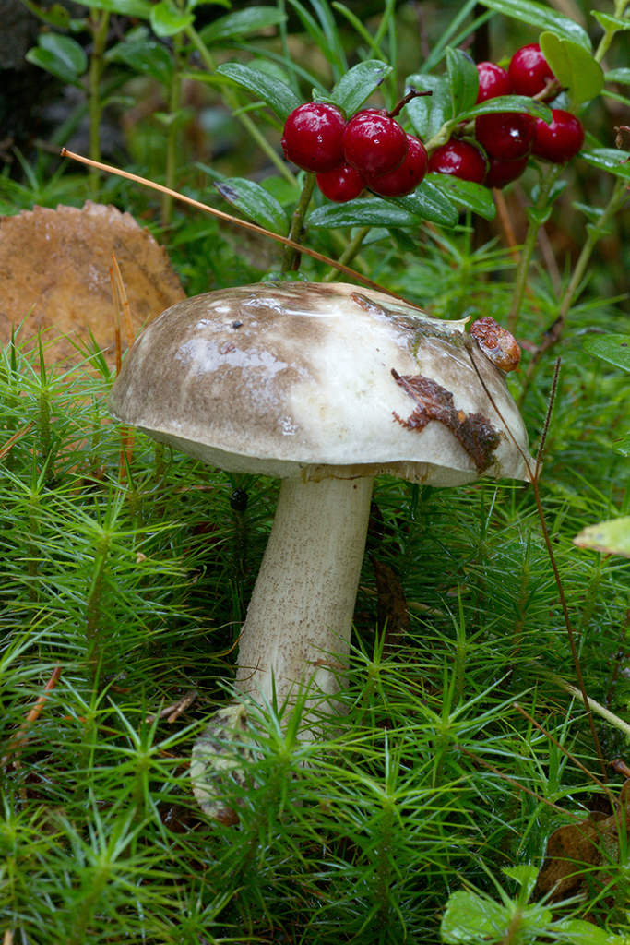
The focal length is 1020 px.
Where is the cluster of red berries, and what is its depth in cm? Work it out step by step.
Position in the image: (407, 156)
Edges: (288, 159), (577, 119)
Span in the image = √((577 − 288)² + (159 − 119)²) = 292 px
True span ≈ 3.9 cm
Depth = focal length × true span / span in the image = 1020 × 3.9 / 292 = 13.6 cm
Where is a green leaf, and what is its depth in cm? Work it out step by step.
Position in the image: (362, 214)
Edges: (308, 217), (420, 217)
Span in the image = 420 − 308 = 112 px
True span ≈ 1.6 cm
Depth = focal length × true span / span in the image = 1020 × 1.6 / 112 = 14.6 cm
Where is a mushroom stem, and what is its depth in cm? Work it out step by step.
Position in the image: (306, 592)
Edges: (278, 706), (335, 479)
Span in the image = √((335 − 278)² + (706 − 479)²) = 234 px
True span ≈ 3.0 cm
Depth = focal length × true span / span in the image = 1020 × 3.0 / 234 = 13.1 cm
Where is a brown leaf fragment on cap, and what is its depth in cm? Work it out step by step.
Position in the image: (448, 416)
Edges: (392, 375), (493, 451)
Span in the image = √((493 − 392)² + (451 − 375)²) = 126 px
True span ≈ 1.4 cm
Depth = focal length × true span / span in the image = 1020 × 1.4 / 126 = 11.3 cm
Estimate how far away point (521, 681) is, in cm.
14.0
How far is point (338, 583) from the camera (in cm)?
13.2
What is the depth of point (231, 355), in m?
0.113
